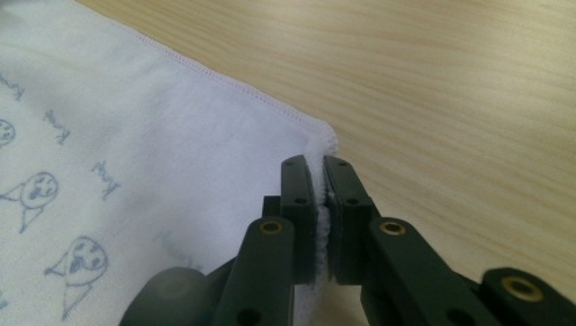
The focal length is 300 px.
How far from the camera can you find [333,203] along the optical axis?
0.084 m

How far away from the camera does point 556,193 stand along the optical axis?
0.390ft

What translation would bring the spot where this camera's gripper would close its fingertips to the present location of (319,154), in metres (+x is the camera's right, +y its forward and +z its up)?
(0.004, 0.007, 0.012)

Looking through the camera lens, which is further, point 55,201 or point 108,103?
point 108,103

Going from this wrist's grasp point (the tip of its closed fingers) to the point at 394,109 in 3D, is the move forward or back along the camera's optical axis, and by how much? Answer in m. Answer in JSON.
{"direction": "forward", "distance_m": 0.035}

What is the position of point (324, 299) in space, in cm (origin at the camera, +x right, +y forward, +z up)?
(1.1, 9.0, -4.2)

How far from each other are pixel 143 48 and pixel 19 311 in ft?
0.506

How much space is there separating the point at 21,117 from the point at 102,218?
0.336 ft

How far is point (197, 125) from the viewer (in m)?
0.150

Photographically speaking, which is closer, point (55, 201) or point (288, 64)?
point (55, 201)

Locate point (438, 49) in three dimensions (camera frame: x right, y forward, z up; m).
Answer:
(0.085, 0.164, 0.064)

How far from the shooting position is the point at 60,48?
196 mm

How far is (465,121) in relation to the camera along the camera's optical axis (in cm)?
14.0

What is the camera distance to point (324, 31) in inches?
7.12

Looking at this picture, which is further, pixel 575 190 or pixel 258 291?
pixel 575 190

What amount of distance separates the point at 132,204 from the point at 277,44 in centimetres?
12.2

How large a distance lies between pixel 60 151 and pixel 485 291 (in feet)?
0.591

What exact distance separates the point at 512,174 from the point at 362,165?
0.207ft

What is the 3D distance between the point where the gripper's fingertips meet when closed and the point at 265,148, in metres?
0.031

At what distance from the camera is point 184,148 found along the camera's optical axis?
0.458ft

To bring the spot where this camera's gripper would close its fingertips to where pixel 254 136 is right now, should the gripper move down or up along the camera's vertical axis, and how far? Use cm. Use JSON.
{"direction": "up", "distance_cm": 2.1}

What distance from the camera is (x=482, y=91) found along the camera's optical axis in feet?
0.484

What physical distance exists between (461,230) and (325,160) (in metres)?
0.062

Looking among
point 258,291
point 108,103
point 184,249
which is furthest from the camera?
point 108,103

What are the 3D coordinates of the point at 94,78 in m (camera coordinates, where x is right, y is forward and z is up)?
(-0.116, 0.177, 0.052)

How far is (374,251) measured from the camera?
0.068m

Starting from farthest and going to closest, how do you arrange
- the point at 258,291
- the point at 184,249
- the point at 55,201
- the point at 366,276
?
the point at 55,201
the point at 184,249
the point at 366,276
the point at 258,291
